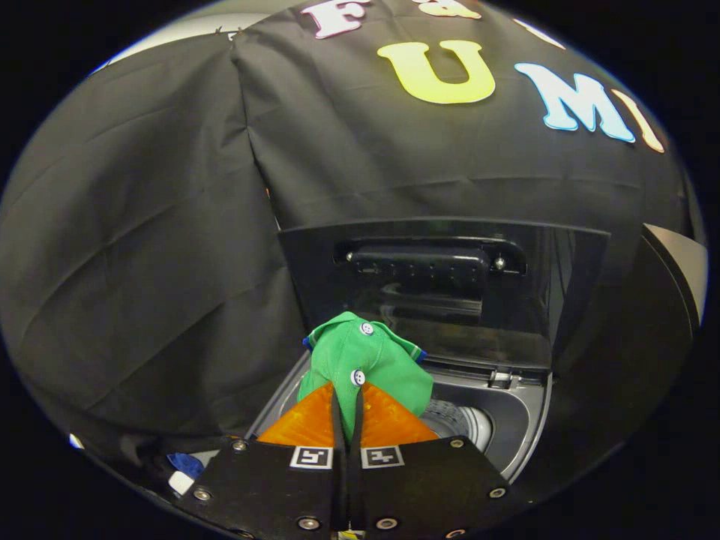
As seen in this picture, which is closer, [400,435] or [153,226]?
[400,435]

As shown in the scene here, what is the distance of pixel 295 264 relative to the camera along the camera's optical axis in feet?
1.037

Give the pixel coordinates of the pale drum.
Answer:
[462, 421]

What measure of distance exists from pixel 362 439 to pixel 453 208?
71.1 cm

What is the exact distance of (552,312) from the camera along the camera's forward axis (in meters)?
0.194

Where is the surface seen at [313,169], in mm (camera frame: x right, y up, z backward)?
(-135, 346, -668)

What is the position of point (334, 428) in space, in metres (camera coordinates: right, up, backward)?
(-0.010, -0.077, -0.084)

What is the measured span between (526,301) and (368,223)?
7.26 inches

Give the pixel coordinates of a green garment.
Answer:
[364, 364]

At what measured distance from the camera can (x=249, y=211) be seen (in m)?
0.645

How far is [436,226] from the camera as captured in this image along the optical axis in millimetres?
206

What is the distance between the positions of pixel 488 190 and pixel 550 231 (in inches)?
21.18

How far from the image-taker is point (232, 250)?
2.076 feet

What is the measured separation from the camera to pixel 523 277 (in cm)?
19.4

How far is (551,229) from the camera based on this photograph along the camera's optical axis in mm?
160

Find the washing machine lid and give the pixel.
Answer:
(443, 292)

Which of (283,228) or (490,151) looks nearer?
(490,151)

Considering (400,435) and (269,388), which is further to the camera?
(269,388)

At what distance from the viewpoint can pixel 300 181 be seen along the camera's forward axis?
679mm

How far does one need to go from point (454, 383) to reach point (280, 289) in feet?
1.941
